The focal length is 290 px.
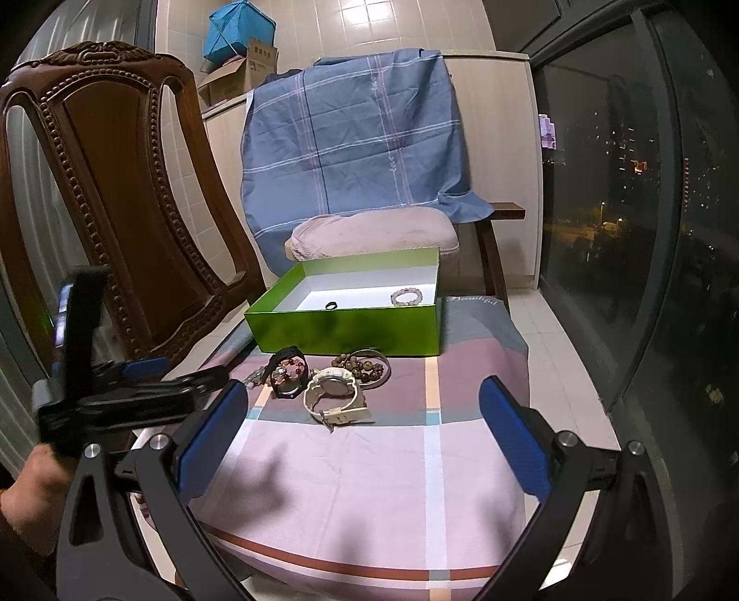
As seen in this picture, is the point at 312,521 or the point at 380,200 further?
the point at 380,200

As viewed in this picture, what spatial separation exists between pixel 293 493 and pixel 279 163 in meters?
1.179

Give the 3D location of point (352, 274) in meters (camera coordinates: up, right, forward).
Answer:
(0.049, -0.024, 0.539)

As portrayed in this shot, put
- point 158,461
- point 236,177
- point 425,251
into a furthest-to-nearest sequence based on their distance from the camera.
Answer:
point 236,177
point 425,251
point 158,461

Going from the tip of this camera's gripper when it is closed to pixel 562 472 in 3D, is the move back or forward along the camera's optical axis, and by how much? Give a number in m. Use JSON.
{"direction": "back", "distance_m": 0.079}

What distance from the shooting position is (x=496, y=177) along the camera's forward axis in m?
1.007

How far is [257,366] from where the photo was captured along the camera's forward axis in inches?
15.36

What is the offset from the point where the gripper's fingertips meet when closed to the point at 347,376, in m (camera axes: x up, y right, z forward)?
(-0.043, -0.020, 0.162)

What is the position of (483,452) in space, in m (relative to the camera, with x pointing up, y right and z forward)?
(-0.135, 0.105, 0.211)

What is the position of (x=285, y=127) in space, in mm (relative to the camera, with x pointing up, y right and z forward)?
(732, -337, 1012)

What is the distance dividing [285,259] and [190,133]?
728mm

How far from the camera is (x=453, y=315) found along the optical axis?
404 mm

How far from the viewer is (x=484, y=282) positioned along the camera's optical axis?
49.16 inches

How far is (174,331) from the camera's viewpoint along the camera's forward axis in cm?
32.4

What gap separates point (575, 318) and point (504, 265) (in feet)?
1.427

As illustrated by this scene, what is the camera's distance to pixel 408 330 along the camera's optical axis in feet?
1.084

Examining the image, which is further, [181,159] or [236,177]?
[236,177]

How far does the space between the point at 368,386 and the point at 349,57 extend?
1303 millimetres

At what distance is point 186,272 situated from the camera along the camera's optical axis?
359mm

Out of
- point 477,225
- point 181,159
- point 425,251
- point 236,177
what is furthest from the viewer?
point 236,177

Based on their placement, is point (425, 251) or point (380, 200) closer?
point (425, 251)

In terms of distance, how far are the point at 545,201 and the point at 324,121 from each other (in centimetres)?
99.3

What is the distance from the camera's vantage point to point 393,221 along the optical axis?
26.44 inches

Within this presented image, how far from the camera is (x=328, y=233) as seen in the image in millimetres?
666

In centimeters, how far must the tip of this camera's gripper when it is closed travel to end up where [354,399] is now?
15.7

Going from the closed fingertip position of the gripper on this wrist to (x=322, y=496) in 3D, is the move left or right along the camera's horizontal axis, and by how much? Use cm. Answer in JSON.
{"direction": "left", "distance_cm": 3.8}

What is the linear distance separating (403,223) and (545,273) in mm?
916
